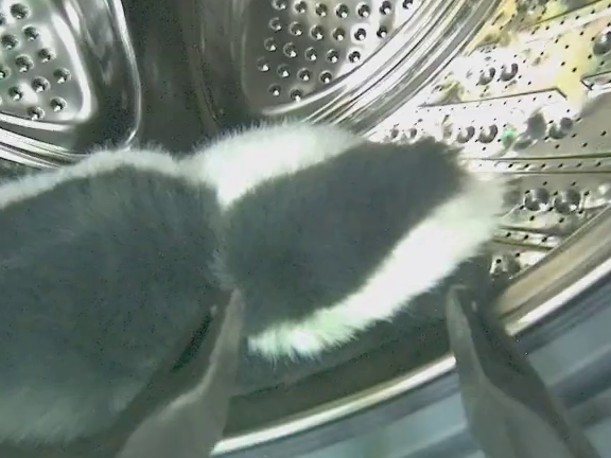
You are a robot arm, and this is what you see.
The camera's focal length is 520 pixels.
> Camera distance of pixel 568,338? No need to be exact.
5 inches.
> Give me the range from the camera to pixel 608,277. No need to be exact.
5 inches.
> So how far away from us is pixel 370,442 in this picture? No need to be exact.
5 inches.
